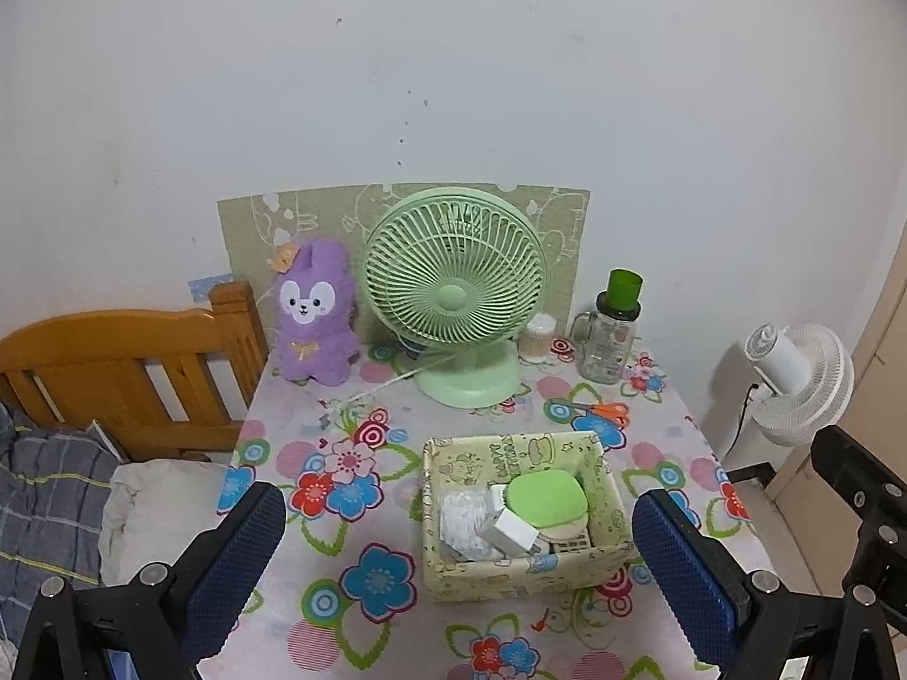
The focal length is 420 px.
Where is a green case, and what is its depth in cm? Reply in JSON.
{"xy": [547, 498], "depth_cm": 43.9}
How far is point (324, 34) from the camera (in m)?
0.41
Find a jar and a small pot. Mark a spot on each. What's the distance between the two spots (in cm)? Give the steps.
Jar: at (608, 339), depth ≈ 61.8 cm
Small pot: at (538, 338), depth ≈ 68.0 cm
Gap across the image ≈ 10.0 cm
Depth gap = 68.0 - 61.8 = 6.2 cm
Straight-line distance = √(gap across the image² + depth gap²) = √(10.0² + 6.2²) = 11.8 cm
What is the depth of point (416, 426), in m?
0.59
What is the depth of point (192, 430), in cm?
78.7
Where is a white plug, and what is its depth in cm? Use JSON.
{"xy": [514, 531], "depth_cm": 38.9}
